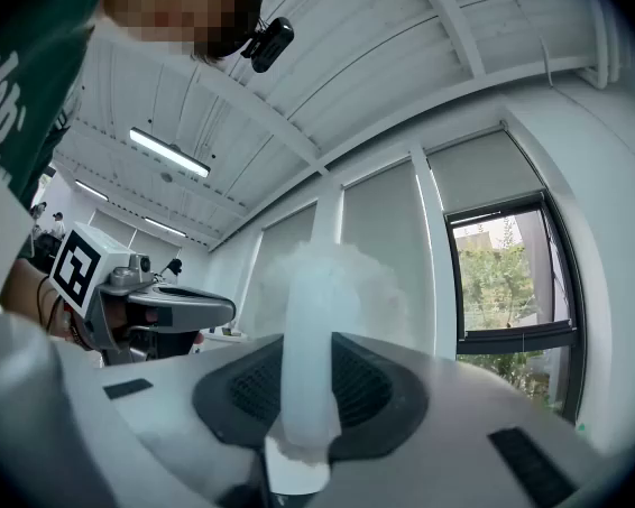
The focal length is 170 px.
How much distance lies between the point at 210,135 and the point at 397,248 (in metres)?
2.183

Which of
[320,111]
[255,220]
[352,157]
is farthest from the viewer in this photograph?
[255,220]

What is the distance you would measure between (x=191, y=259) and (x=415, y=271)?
561.2 centimetres

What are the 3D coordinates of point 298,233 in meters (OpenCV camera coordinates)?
(-0.215, -0.233, 1.946)

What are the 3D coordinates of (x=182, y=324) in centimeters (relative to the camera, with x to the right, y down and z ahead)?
(-12.5, 6.7, 12.7)

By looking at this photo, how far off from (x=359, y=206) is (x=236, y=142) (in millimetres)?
1521

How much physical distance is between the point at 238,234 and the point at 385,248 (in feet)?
9.799

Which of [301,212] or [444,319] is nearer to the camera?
[444,319]

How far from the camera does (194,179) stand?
2116mm

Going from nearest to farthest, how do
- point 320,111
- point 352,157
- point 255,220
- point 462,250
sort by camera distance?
point 462,250
point 320,111
point 352,157
point 255,220

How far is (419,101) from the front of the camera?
87.2cm

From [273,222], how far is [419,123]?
2117 mm

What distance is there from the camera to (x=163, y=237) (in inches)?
155.33

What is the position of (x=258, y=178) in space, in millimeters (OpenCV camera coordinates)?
(-785, -999, 2072)

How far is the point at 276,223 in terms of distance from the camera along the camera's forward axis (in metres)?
2.459

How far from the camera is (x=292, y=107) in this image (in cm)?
120.2

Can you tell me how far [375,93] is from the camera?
3.299 ft

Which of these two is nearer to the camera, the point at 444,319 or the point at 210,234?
the point at 444,319

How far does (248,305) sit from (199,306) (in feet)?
7.524

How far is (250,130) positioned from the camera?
4.710 feet

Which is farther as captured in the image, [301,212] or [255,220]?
[255,220]

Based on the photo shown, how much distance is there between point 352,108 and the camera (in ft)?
3.799

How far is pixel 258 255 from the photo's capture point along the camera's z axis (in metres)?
2.526
